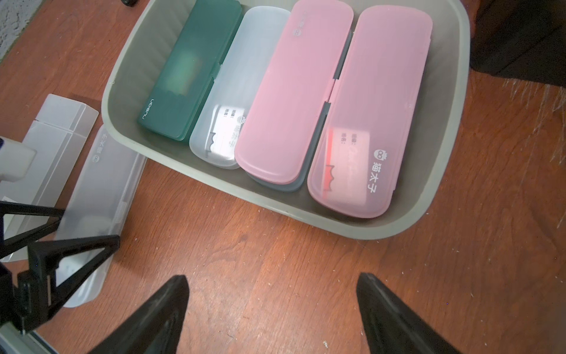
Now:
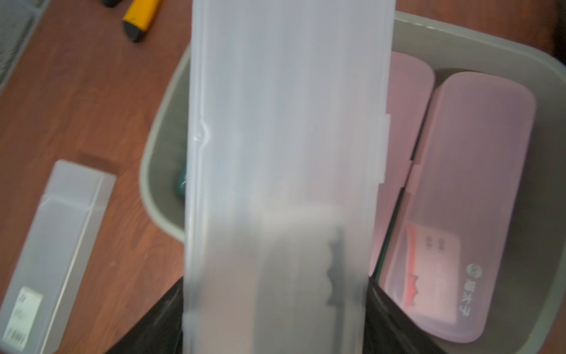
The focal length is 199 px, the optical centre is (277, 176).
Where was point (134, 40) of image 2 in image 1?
[126, 3]
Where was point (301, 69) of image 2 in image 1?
out of view
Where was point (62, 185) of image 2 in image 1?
[51, 114]
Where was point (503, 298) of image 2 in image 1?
[405, 179]
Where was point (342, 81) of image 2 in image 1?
out of view
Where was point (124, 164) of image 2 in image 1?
hidden
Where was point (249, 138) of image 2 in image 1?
out of view
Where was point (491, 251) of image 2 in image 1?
[396, 140]
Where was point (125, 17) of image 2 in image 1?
out of view
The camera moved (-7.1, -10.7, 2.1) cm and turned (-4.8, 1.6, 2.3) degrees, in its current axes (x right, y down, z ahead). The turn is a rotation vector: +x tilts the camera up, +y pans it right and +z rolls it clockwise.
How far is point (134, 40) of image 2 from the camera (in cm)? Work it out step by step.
In image 1: (126, 3)
Lens distortion: small, but non-square pixels can throw off triangulation
Estimated depth ≈ 28.9 cm
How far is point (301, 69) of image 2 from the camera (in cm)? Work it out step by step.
In image 1: out of view, so can't triangulate
Estimated depth ≈ 8.5 cm
